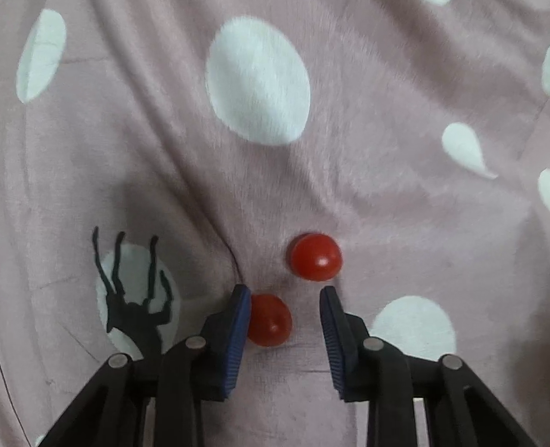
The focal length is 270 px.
- Tell me how far it is between the spot at pixel (466, 73) and the spot at pixel (249, 428). [millimetres]
- The estimated distance from the spot at pixel (249, 428) to the spot at pixel (466, 73) is 310 millimeters.
- I'm wondering how far the spot at pixel (91, 257) is from the spot at pixel (236, 223). [millimetres]
- The 3D distance between the spot at pixel (236, 223) and the spot at pixel (91, 257) comes to 105 millimeters.
- Is the spot at pixel (413, 103) set back farther from the camera than the spot at pixel (170, 170)? True or false?
- true
- How far does the spot at pixel (406, 34) lie from the point of view of this shot? [millimetres]
- From the lens, the spot at pixel (406, 34) is about 146 millimeters away.
